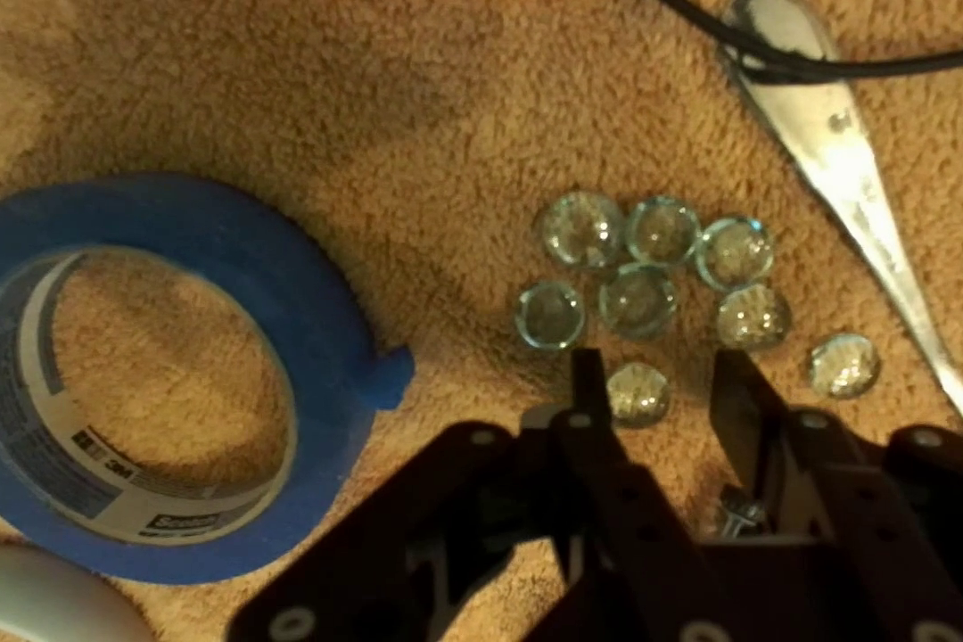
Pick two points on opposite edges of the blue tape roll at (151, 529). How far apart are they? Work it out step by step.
Actual span ≈ 10.7 cm
Edge pixels: (187, 176), (187, 583)
Span in pixels = 583 - 176 = 407 px
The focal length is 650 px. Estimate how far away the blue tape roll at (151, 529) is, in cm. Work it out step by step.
Depth = focal length * actual span / span in pixels = 650 * 10.7 / 407 = 17.1 cm
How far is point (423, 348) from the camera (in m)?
0.172
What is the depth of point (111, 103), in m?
0.156
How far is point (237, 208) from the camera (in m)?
0.154
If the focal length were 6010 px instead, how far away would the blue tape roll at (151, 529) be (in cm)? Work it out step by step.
Depth = focal length * actual span / span in pixels = 6010 * 10.7 / 407 = 158.0 cm
